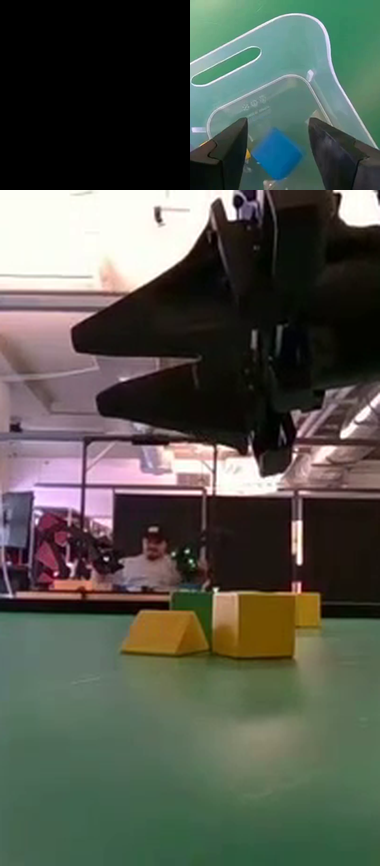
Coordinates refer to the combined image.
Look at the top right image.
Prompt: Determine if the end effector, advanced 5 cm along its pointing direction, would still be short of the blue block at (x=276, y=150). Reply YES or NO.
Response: NO

